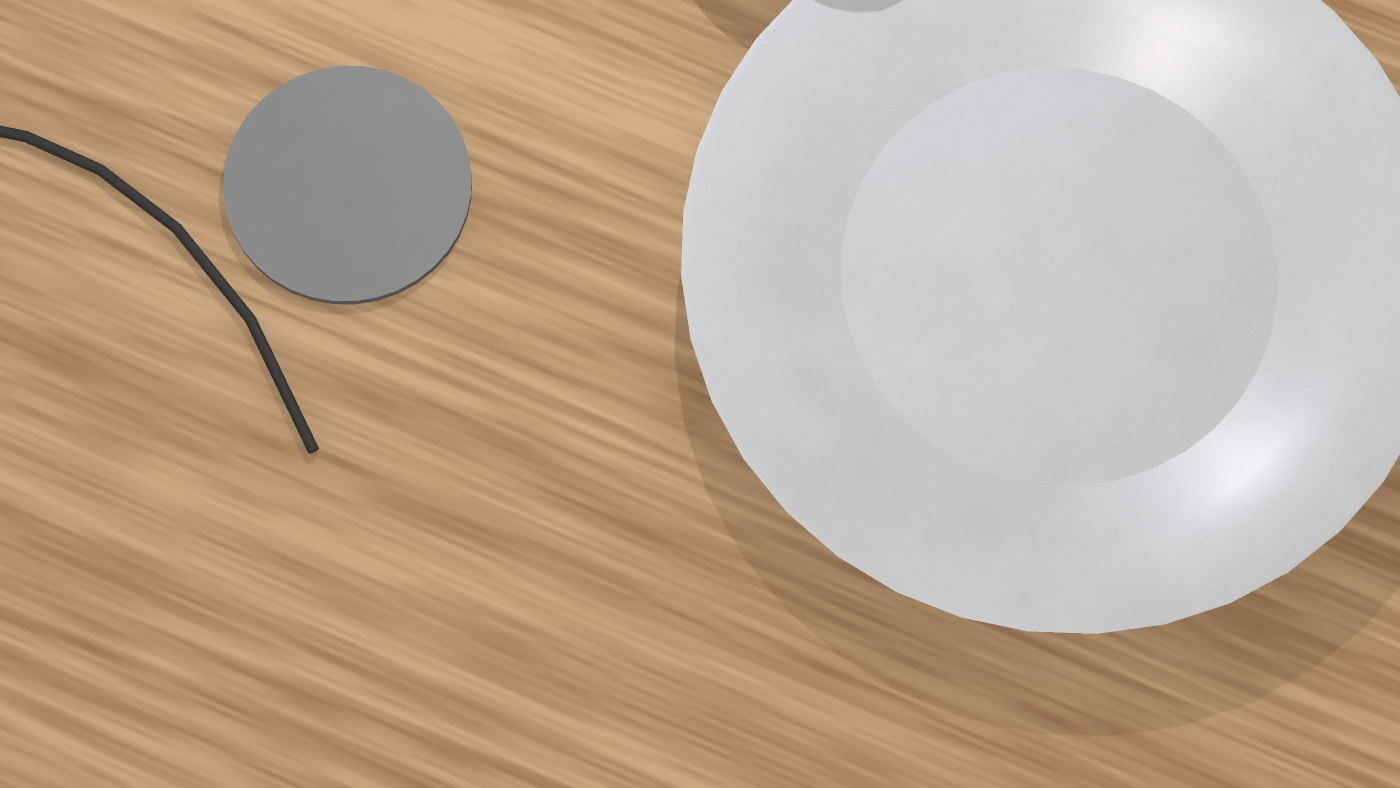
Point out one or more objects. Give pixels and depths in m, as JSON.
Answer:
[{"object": "plate", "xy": [1055, 294], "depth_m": 1.313}]

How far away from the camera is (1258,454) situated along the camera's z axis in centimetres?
129.3

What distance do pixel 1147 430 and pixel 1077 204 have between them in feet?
0.28

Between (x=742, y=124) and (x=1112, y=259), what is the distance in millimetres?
139

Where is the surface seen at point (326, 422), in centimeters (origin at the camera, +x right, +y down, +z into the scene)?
(-13.0, 1.0, 130.2)

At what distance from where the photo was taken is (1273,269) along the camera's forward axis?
4.319 ft

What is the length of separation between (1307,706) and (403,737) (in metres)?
0.31

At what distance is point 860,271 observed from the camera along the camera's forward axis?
4.312ft

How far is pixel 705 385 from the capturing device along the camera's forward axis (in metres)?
1.31

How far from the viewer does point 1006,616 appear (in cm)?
126.2

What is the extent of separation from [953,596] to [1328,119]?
0.727 feet

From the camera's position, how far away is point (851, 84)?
132.5cm

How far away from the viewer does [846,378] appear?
1301 millimetres

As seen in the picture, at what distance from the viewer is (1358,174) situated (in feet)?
4.31

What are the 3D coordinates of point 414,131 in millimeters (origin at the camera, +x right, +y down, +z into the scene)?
(-102, -93, 1326)
